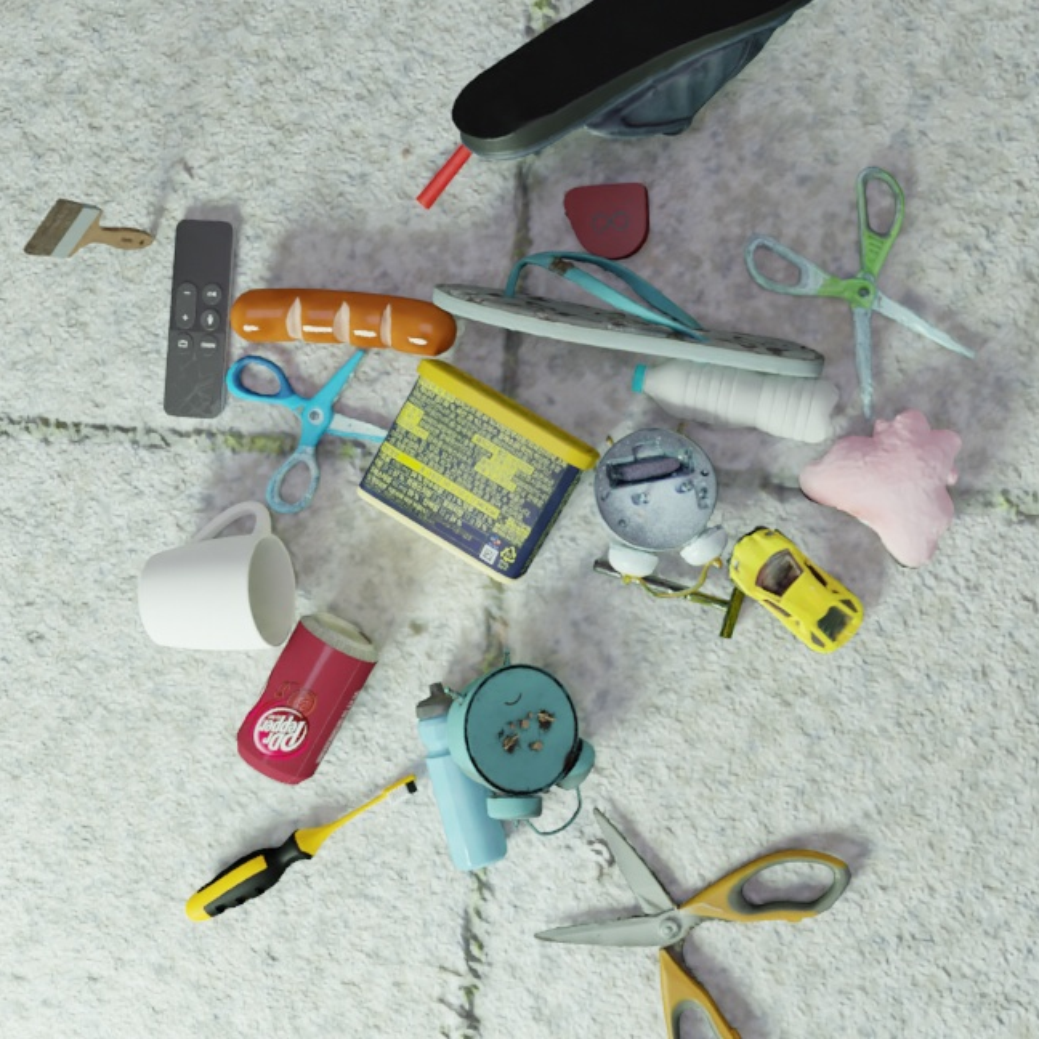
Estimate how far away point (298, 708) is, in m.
1.011
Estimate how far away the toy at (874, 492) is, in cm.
97.6
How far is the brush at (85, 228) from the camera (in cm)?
102.8
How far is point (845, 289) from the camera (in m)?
0.989
